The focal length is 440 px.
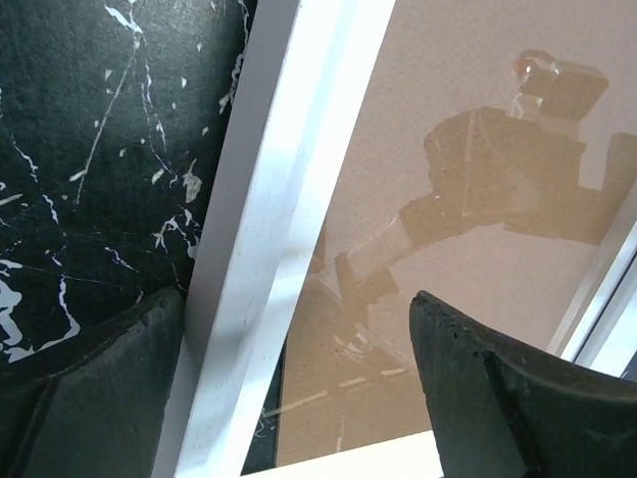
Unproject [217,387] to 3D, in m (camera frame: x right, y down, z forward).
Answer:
(-0.036, 0.053, 0.156)

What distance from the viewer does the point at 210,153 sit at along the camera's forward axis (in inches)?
5.29

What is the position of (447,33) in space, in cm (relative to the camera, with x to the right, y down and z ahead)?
(4.5, -7.3, 15.7)

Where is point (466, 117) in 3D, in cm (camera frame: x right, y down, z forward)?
(5.9, -4.9, 17.9)

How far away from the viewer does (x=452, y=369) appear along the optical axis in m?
0.107

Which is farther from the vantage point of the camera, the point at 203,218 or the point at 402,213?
the point at 402,213

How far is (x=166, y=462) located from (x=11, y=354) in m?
0.075

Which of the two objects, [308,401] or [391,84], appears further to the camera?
[308,401]

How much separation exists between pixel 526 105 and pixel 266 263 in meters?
0.137

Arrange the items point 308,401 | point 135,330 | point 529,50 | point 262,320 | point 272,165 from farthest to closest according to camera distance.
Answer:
point 308,401 > point 529,50 > point 262,320 > point 272,165 > point 135,330

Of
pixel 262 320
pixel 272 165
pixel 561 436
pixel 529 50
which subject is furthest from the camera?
pixel 529 50

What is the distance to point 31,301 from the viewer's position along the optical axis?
0.124m

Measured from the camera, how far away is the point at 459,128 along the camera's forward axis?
0.180m

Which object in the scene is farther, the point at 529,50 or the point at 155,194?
the point at 529,50

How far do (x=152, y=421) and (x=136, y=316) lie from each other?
0.029m

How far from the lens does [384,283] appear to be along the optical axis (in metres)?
0.195

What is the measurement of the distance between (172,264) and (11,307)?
0.152 ft

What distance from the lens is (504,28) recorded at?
0.170 metres

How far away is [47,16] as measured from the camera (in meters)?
0.101

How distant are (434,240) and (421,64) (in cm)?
7.8

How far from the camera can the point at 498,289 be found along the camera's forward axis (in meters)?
0.246

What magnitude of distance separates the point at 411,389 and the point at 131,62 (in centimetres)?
21.0

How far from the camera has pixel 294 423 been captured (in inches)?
8.08
